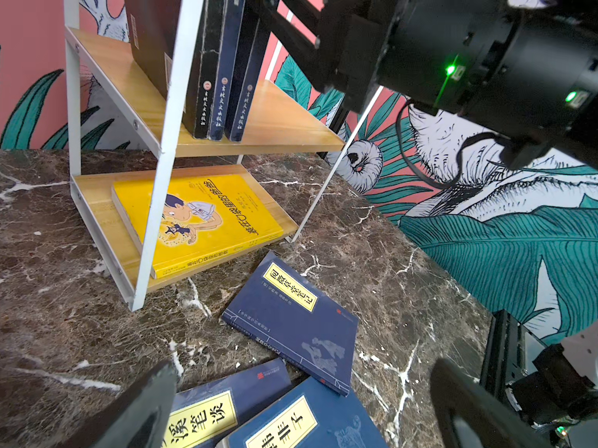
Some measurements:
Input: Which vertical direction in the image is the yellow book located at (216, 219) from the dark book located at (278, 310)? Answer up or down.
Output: up
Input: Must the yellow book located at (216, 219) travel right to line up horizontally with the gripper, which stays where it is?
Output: yep
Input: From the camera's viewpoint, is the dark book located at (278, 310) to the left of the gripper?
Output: yep
